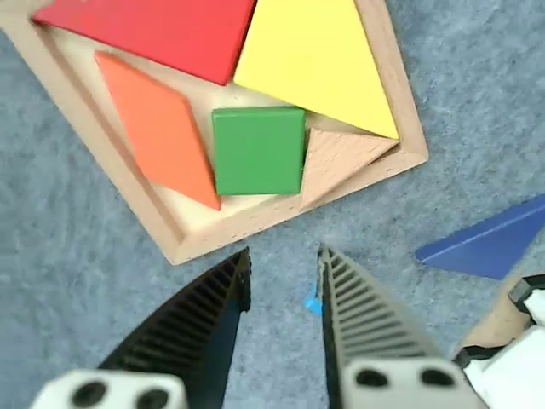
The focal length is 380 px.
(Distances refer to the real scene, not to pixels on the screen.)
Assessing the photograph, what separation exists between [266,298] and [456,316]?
0.103 meters

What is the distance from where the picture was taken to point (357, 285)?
104 millimetres

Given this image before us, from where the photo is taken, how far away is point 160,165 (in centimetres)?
15.2

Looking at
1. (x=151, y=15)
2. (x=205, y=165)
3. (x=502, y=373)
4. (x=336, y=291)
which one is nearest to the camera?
(x=336, y=291)

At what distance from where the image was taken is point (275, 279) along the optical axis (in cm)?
19.2

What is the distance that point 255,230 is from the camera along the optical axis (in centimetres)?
17.0

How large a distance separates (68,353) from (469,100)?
9.04 inches

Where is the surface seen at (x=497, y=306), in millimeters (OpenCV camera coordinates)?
(125, 56, 213)

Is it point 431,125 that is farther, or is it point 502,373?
point 502,373

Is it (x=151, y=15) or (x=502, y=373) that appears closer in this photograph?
(x=151, y=15)

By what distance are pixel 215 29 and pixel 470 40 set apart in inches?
3.70

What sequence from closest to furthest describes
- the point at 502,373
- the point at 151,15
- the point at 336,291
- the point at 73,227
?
1. the point at 336,291
2. the point at 151,15
3. the point at 73,227
4. the point at 502,373

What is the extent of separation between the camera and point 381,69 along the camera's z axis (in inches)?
5.49

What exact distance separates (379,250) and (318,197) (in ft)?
0.158

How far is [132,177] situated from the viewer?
0.155 meters

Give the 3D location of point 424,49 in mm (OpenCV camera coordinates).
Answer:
(57, -58, 145)

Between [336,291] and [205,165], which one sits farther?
[205,165]

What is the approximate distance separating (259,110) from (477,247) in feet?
0.386

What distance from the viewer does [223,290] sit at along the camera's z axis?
108mm

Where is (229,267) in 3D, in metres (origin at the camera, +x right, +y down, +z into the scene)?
(-0.013, 0.019, 0.119)

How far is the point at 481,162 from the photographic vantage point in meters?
0.166

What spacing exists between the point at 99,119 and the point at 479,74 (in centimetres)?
14.7

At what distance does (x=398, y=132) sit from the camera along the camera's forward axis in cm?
15.1
